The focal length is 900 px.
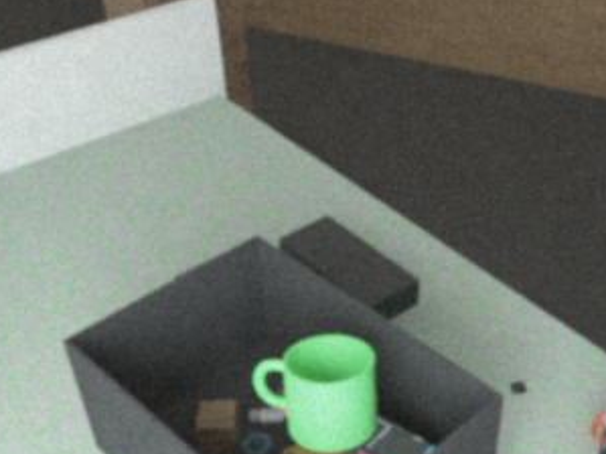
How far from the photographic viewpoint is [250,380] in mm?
1137

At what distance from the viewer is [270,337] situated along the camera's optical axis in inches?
46.77

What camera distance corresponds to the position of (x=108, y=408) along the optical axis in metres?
0.96

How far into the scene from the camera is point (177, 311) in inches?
41.73

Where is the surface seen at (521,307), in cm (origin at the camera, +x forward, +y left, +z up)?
(122.4, -30.3, -11.1)

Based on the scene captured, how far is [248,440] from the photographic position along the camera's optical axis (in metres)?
1.03

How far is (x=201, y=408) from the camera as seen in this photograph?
1.04m

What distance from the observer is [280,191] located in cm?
148.4

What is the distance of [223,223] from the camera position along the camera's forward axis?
1.42 m

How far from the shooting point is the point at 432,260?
1.32m
